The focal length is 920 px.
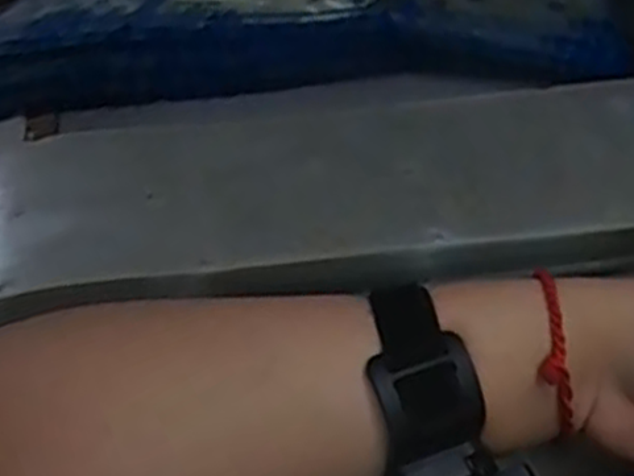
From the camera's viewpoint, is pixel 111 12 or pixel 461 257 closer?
pixel 461 257

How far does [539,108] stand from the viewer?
0.498 meters

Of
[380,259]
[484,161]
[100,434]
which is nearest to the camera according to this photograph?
[100,434]

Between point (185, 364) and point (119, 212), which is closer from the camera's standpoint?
point (185, 364)

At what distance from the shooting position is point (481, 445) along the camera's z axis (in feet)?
1.077

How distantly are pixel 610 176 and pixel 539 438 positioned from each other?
0.176m

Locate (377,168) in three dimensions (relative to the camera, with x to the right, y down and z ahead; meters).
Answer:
(0.030, -0.035, 0.452)

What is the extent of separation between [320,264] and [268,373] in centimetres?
9.6

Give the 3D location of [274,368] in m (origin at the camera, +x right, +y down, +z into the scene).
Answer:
(-0.015, 0.046, 0.321)

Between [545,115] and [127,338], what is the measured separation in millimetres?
275

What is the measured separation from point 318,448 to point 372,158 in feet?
0.579

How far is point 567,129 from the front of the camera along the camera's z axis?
0.483m

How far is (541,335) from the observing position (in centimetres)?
31.6

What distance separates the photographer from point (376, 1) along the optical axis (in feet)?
2.110

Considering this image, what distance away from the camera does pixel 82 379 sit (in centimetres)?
31.1

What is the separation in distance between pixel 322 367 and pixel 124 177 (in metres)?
0.192

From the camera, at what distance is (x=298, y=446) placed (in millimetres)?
327

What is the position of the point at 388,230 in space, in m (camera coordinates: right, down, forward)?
(0.033, -0.004, 0.425)

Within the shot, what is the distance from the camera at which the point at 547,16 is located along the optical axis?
2.035ft

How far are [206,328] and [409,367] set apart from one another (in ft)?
0.236

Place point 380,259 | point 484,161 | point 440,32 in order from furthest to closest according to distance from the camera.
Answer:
point 440,32 > point 484,161 > point 380,259

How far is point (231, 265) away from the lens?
40.8cm
